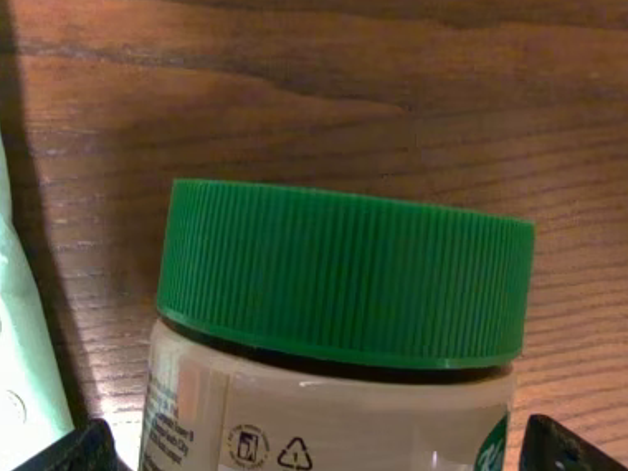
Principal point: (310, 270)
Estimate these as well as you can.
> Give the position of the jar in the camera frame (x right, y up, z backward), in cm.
(0.3, -0.9, -7.0)
